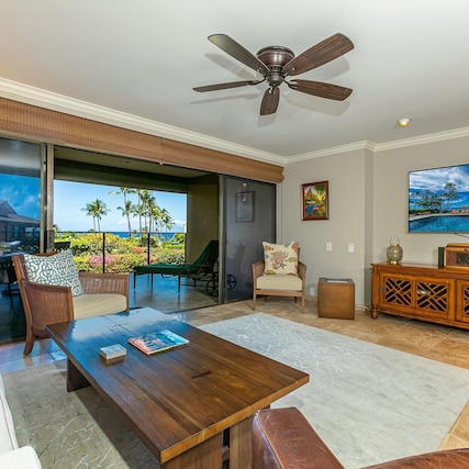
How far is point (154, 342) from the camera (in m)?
1.775
